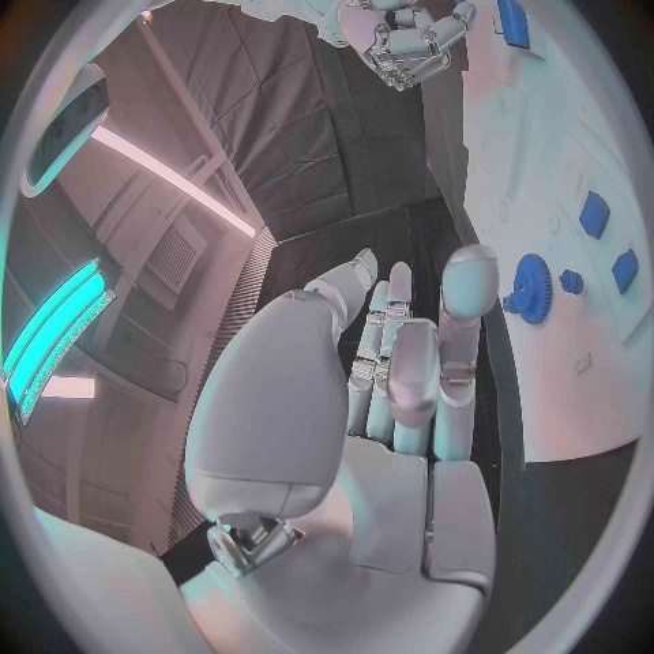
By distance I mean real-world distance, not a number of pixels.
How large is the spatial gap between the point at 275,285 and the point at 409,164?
1.062 m

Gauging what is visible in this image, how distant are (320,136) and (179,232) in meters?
1.423

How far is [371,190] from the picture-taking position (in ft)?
3.453

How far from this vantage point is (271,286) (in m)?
1.246

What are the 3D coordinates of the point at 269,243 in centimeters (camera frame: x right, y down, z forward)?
(-55.1, -61.6, 156.1)

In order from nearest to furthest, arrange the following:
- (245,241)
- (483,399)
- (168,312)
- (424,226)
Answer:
(483,399) < (424,226) < (168,312) < (245,241)

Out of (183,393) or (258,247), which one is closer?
(183,393)

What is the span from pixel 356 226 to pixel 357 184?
0.732ft

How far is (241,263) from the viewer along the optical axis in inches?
65.34

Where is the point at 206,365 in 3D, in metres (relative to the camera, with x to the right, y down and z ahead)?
(-0.954, 0.233, 1.236)

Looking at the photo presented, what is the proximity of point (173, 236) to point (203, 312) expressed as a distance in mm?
649

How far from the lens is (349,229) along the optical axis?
1.162 meters

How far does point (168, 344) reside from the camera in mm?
1187

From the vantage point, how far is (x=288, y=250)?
1.364 meters

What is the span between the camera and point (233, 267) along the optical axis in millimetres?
1730

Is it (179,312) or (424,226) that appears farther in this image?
(179,312)

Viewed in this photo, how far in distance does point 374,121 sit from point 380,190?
35.3 centimetres

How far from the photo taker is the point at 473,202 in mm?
244

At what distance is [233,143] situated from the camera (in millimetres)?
861

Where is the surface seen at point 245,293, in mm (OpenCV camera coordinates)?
(-664, -219, 1369)

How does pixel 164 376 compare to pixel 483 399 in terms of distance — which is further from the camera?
pixel 164 376

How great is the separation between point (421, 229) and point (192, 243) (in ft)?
6.314

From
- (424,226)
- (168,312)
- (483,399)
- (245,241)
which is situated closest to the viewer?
(483,399)
